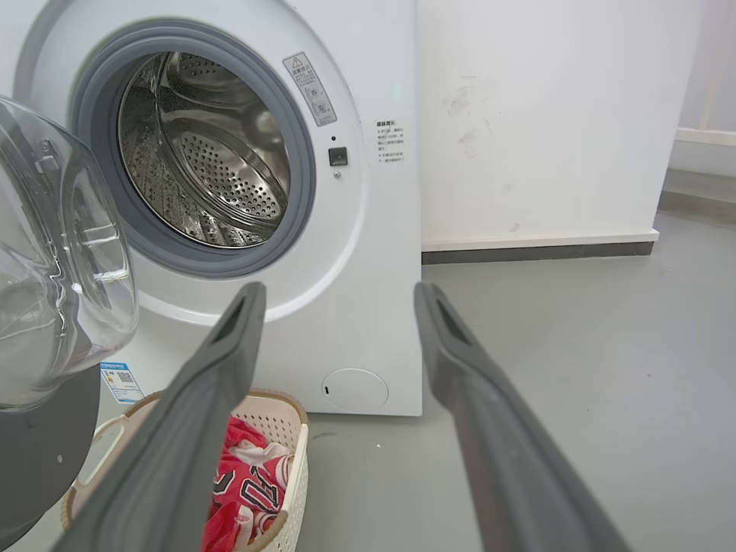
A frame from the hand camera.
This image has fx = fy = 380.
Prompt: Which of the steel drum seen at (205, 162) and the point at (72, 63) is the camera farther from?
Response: The steel drum seen at (205, 162)

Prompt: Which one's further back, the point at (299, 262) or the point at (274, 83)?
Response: The point at (299, 262)

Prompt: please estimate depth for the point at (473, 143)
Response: Approx. 100.0 centimeters

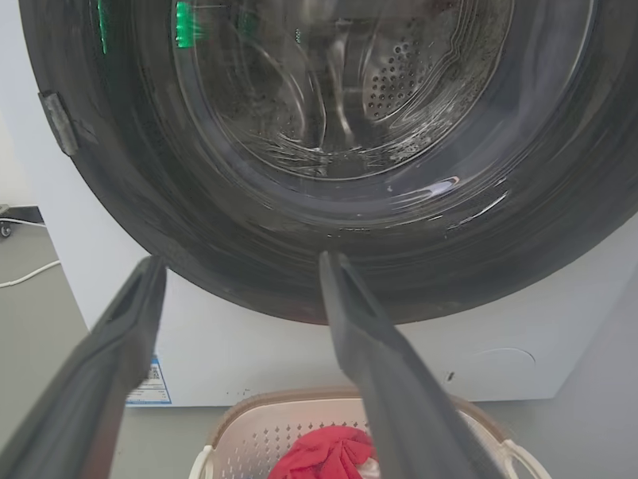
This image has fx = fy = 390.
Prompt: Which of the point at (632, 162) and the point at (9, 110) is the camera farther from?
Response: The point at (632, 162)

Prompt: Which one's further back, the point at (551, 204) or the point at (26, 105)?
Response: The point at (551, 204)

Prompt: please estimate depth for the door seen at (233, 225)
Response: Approx. 33.6 centimeters

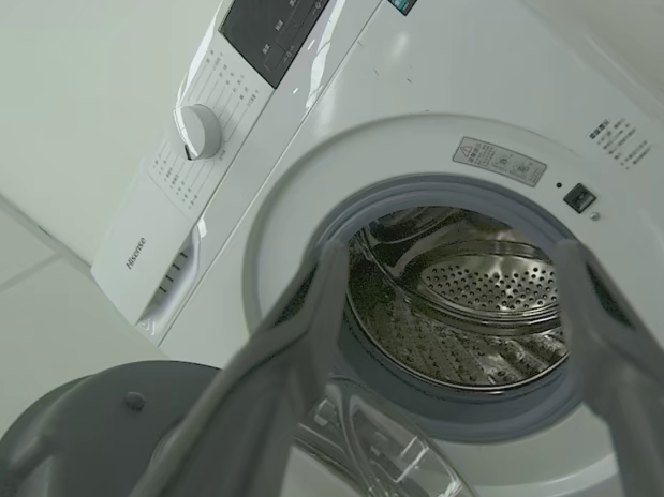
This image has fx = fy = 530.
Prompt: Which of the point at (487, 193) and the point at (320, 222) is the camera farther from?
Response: The point at (320, 222)

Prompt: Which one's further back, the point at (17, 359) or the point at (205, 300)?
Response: The point at (17, 359)

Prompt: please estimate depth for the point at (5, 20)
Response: Approx. 137.1 centimeters

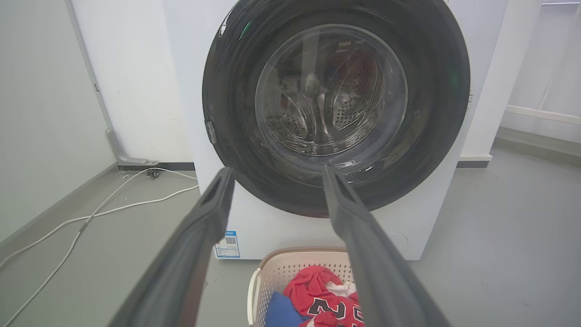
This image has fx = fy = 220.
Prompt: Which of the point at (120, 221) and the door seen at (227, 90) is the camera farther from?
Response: The point at (120, 221)

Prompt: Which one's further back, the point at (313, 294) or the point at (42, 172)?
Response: The point at (42, 172)

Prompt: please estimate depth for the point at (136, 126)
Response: Approx. 110.5 centimeters

